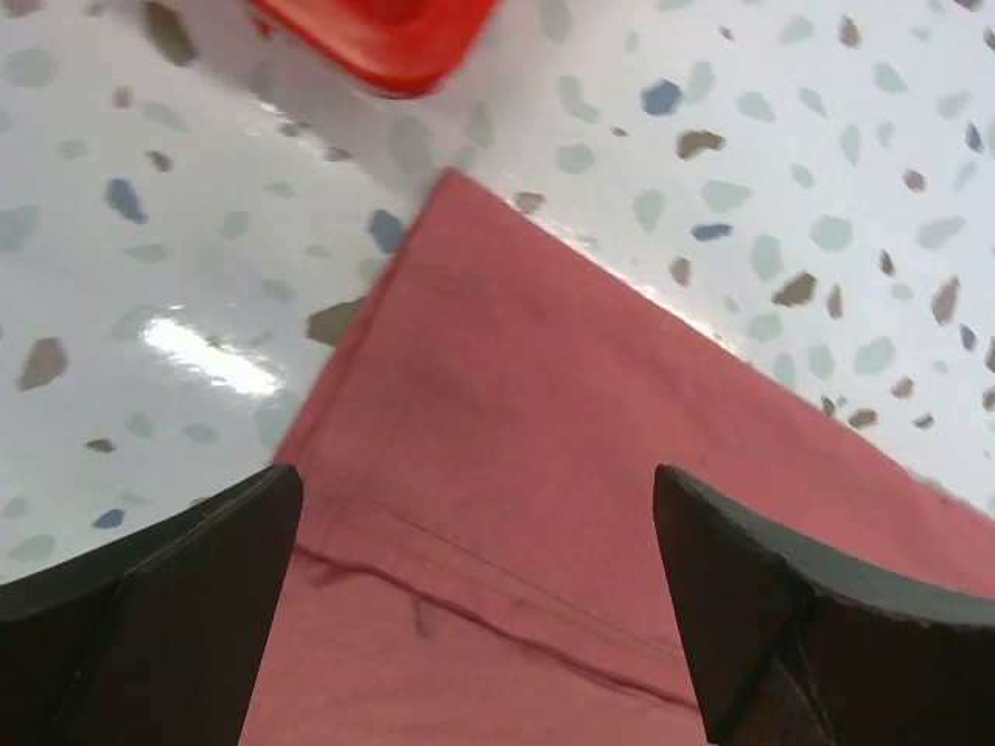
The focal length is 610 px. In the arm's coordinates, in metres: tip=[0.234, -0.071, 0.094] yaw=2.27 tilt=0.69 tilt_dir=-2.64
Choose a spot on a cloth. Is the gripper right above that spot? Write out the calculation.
Cloth: at (474, 599)
Spot straight below the gripper: (445, 405)
Error right in the image ≈ 0.011 m
Error up in the image ≈ -0.081 m
Image right, in the arm's axes = (cos(yaw), sin(yaw)) = (cos(2.27), sin(2.27)) = (-0.644, 0.765)
Image up, in the arm's axes = (-sin(yaw), cos(yaw)) = (-0.765, -0.644)
Move = error right * image right + error up * image up = 0.011 * (-0.644, 0.765) + (-0.081) * (-0.765, -0.644) = (0.055, 0.061) m
Goal = tip + move = (0.234, -0.071) + (0.055, 0.061) = (0.289, -0.010) m
Length of the move = sqrt(0.055^2 + 0.061^2) = 0.082 m
Lined up (within 0.02 m)? 0.082 >= 0.02, so no
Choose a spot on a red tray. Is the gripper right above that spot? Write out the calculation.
Red tray: at (398, 45)
Spot straight below the gripper: (445, 405)
Error right in the image ≈ -0.016 m
Error up in the image ≈ 0.100 m
Image right, in the arm's axes = (cos(yaw), sin(yaw)) = (cos(2.27), sin(2.27)) = (-0.644, 0.765)
Image up, in the arm's axes = (-sin(yaw), cos(yaw)) = (-0.765, -0.644)
Move = error right * image right + error up * image up = -0.016 * (-0.644, 0.765) + 0.100 * (-0.765, -0.644) = (-0.066, -0.077) m
Goal = tip + move = (0.234, -0.071) + (-0.066, -0.077) = (0.168, -0.148) m
Length of the move = sqrt((-0.066)^2 + (-0.077)^2) = 0.101 m
Lined up (within 0.02 m)? 0.101 >= 0.02, so no
